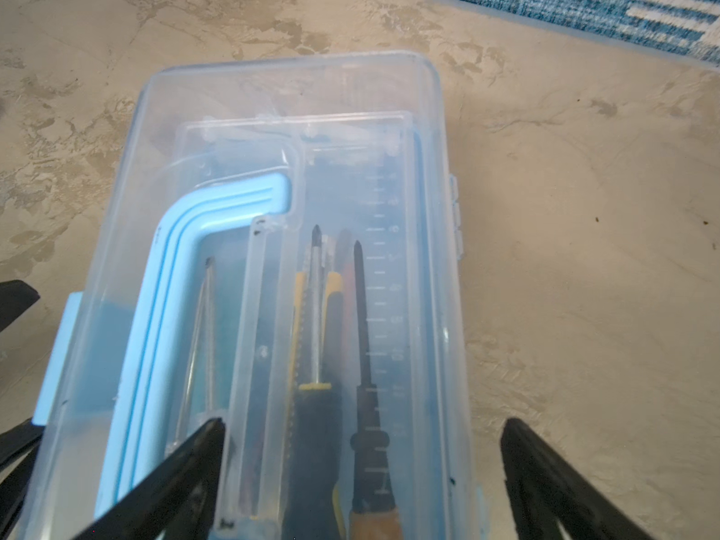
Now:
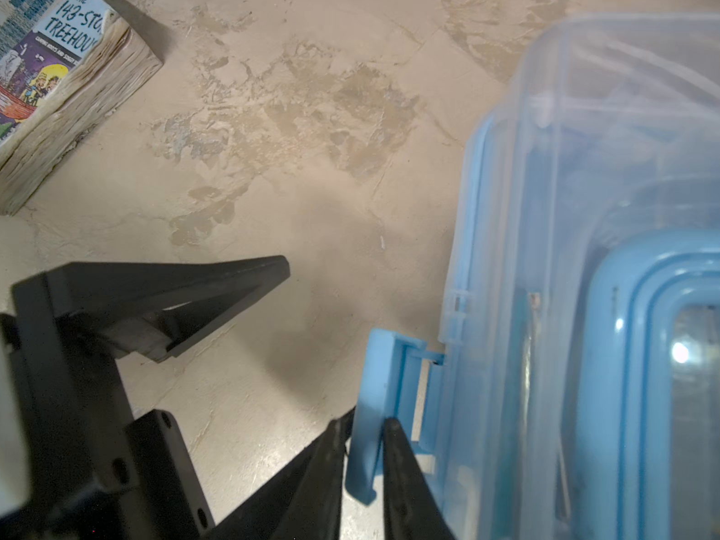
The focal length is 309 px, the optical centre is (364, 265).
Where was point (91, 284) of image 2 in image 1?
moved
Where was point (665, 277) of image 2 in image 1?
[189, 218]
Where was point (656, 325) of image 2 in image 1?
[180, 246]
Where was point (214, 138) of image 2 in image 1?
[37, 188]
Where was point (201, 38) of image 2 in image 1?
[29, 103]
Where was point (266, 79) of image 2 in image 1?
[88, 133]
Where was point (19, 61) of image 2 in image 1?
out of view
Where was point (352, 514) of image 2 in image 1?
hidden
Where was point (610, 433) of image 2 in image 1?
[143, 316]
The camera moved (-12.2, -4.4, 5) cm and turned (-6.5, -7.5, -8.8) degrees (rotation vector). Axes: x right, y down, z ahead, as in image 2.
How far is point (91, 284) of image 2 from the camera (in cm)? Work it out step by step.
Same point in image 1: it moved, so can't triangulate
Estimated depth ≈ 10.3 cm
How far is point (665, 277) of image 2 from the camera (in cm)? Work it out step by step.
Same point in image 1: (189, 218)
Lens distortion: small
Corrected for the turn = (189, 218) rotated by (6.5, 7.5, 8.8) degrees = (246, 163)
Disparity in x = 246 - 665 = -419 px
Pixels from centre = 246 - 364 = -118 px
Depth = (focal length × move right - pixels from centre × move ahead) / disparity = (309 × (-12.2) - (-118) × 5) / (-419) = (-3769.8 - (-590)) / (-419) = -3179.8 / (-419) = 7.6 cm
